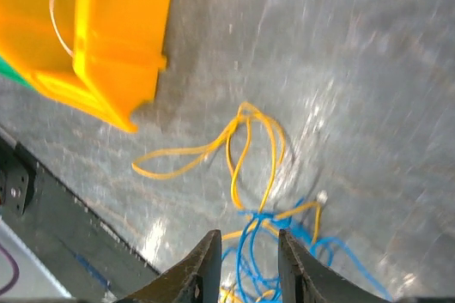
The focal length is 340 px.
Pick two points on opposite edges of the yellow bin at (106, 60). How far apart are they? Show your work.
Physical size: about 13.3 cm
Edges: (7, 61), (165, 61)
Size in pixels = 165 - 7 = 158 px
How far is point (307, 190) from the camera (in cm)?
23.0
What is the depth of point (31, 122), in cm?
38.1
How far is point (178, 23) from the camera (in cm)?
26.0
